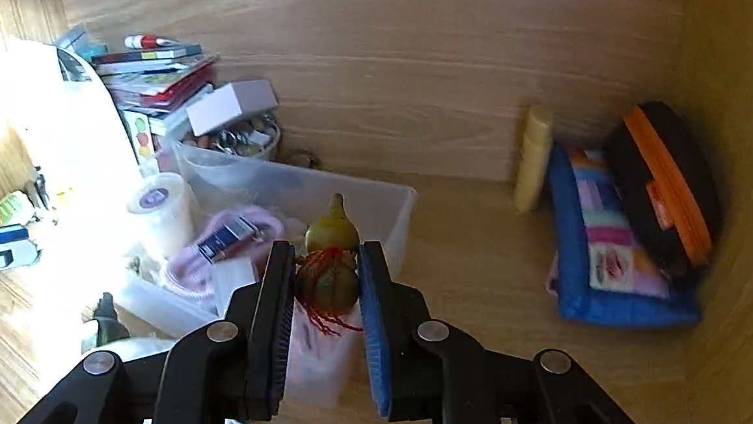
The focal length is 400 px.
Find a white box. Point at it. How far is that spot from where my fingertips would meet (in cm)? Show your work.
Where the fingertips would meet: pixel (324, 270), depth ≈ 12.9 cm
White box: pixel (239, 101), depth ≈ 39.3 cm
Ahead = object depth − fingertip depth = 39.3 − 12.9 = 26.4 cm
Right of the fingertips ≈ -8.3 cm
Down from the fingertips ≈ -9.4 cm
Distance = √(ahead² + right² + down²) = √(26.4² + (-8.3)² + (-9.4)²) = 29.2 cm
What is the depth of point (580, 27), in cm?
29.5
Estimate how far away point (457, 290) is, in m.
0.298
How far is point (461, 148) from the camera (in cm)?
40.6
